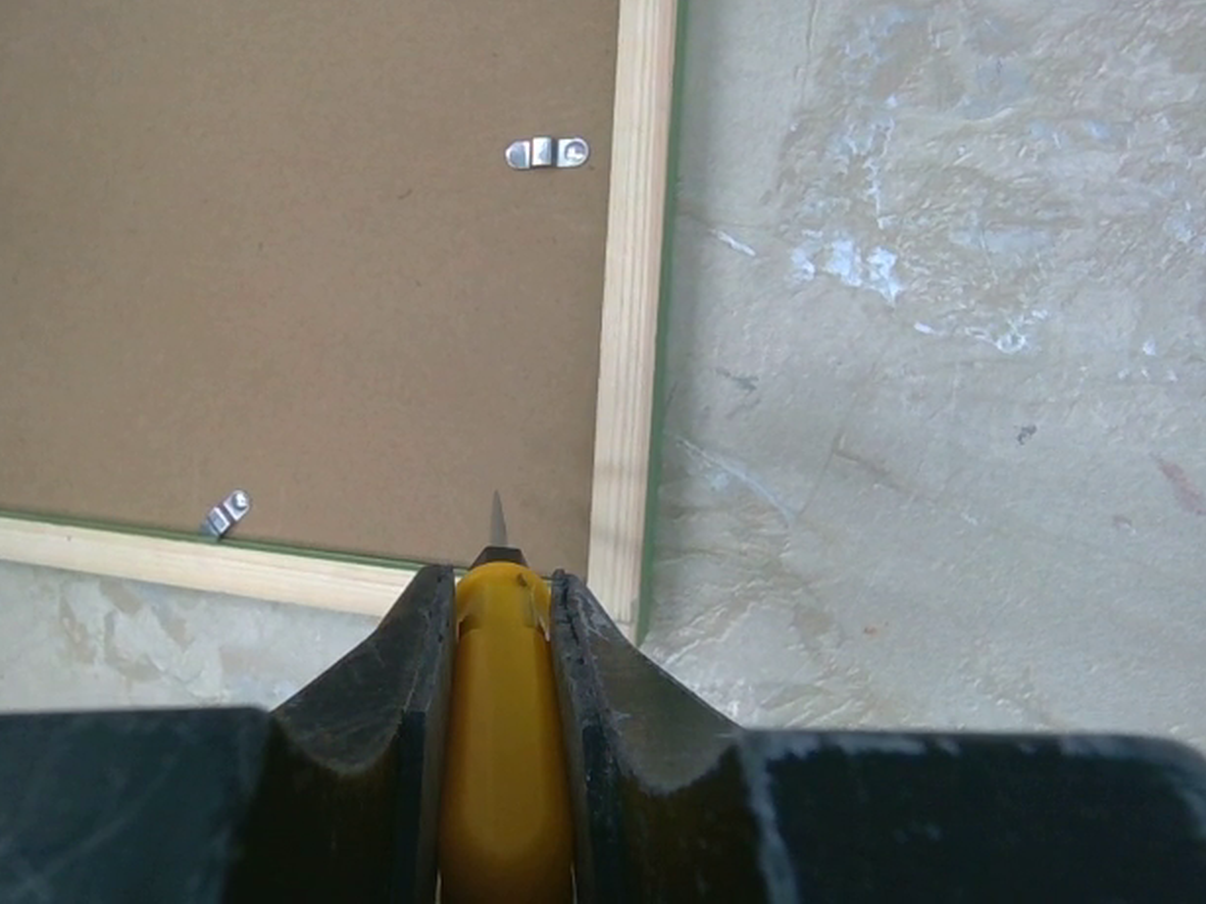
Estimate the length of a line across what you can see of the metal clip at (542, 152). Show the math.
Real size: about 2.3 cm
Edges: (506, 154), (588, 151)
Apparent size = sqrt((588 - 506)^2 + (154 - 151)^2) = 82 px
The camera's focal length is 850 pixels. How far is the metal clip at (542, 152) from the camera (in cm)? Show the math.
Distance from the camera = focal length * real size / apparent size = 850 * 2.3 / 82 = 23.8 cm
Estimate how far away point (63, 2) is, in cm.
28.7
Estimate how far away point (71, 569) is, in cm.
29.5
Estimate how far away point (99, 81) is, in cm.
28.3
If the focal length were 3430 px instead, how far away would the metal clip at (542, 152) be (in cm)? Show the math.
Distance from the camera = focal length * real size / apparent size = 3430 * 2.3 / 82 = 96.2 cm
